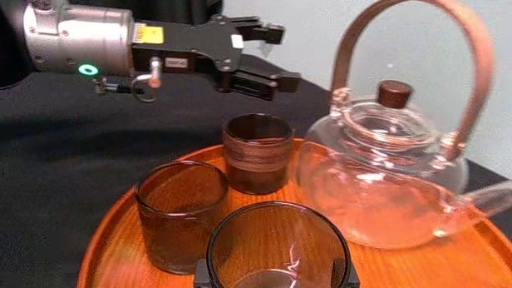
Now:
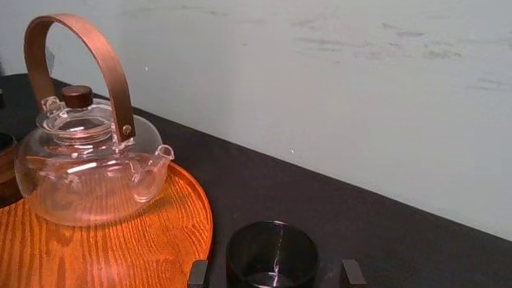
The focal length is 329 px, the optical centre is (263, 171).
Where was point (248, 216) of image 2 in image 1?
out of view
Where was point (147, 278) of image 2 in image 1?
out of view
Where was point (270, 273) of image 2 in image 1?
out of view
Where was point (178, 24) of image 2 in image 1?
hidden
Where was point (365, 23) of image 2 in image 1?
out of view
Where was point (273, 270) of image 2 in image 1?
out of view
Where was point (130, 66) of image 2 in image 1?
[371, 60]
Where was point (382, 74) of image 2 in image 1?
out of view
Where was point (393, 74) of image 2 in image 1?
out of view
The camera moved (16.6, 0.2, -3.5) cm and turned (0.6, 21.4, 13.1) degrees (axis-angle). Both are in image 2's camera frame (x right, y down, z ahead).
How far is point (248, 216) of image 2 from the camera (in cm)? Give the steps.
Match in image 1: out of view, so can't triangulate
Estimated depth ≈ 35.9 cm
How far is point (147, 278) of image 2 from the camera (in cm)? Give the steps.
Match in image 1: out of view, so can't triangulate
Estimated depth ≈ 27.8 cm
